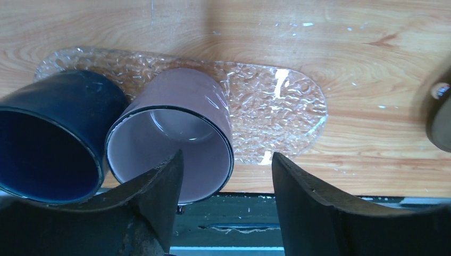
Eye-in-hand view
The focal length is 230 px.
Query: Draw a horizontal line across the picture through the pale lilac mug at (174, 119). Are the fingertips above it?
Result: no
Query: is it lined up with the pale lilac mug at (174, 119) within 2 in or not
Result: no
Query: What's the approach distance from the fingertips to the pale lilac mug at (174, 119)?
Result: about 7.7 cm
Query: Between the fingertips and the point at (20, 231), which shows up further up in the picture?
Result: the fingertips
